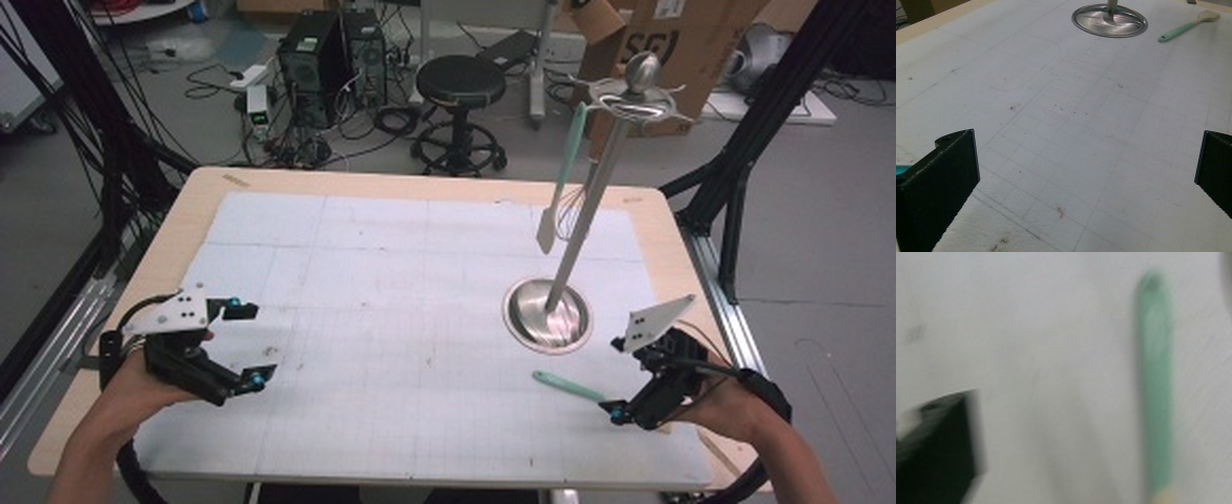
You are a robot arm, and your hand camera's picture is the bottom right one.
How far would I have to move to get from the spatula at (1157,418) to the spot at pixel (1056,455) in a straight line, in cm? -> In the real scene, the spatula at (1157,418) and the spot at pixel (1056,455) are separated by 5.1 cm, point to point.
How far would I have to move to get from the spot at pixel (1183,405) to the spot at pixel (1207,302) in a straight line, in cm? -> In the real scene, the spot at pixel (1183,405) and the spot at pixel (1207,302) are separated by 5.6 cm, point to point.
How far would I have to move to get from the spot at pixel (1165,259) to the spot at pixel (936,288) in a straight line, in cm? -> In the real scene, the spot at pixel (1165,259) and the spot at pixel (936,288) are separated by 12.2 cm, point to point.
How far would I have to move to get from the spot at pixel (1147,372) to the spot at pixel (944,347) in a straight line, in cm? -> In the real scene, the spot at pixel (1147,372) and the spot at pixel (944,347) are separated by 10.3 cm, point to point.
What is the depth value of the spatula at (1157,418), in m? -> In this image, the depth of the spatula at (1157,418) is roughly 0.174 m.
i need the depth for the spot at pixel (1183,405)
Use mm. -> The z-distance from the camera to the spot at pixel (1183,405) is 175 mm.
